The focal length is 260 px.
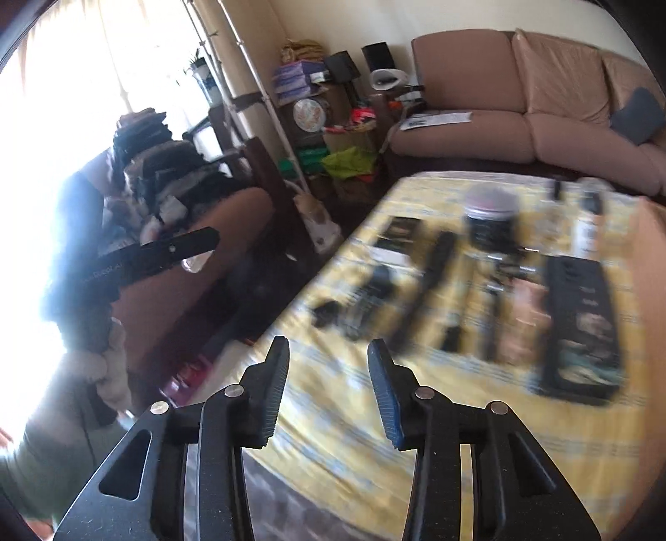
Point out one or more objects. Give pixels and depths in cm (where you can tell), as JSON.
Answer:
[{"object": "green bag", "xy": [349, 160], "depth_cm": 117.8}, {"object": "table", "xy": [341, 416], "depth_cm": 19.3}, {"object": "pink-brown sofa", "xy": [537, 99]}, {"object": "curtained window", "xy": [83, 83]}, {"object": "grey cushion", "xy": [637, 114]}]

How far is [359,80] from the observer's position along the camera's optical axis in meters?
1.378

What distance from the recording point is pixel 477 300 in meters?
0.227

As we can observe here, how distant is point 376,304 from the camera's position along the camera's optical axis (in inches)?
10.67

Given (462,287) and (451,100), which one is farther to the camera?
(451,100)

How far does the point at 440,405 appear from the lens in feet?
0.223

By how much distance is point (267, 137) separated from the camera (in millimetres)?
1474

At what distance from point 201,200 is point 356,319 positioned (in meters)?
0.697

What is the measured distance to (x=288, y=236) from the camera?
0.891 m

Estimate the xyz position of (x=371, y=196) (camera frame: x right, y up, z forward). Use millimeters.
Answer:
(233, 416, 1278)

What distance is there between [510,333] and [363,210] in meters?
1.187

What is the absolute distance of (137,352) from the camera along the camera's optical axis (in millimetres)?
515

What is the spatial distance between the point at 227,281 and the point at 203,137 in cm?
87.2

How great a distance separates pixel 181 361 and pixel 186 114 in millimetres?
1225

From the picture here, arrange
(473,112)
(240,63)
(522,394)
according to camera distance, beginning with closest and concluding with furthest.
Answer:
(522,394), (473,112), (240,63)

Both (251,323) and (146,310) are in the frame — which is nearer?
(146,310)

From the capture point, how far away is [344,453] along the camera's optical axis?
0.544 ft

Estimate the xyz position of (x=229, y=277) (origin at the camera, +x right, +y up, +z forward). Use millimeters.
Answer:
(-289, -4, 726)
